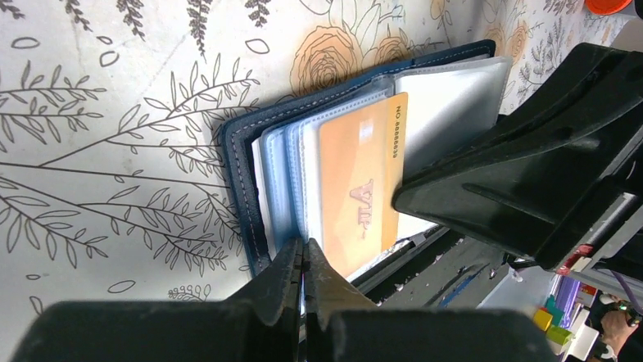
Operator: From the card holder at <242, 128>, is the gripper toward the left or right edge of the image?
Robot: right
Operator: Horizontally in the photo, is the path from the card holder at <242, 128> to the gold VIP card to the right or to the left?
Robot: right
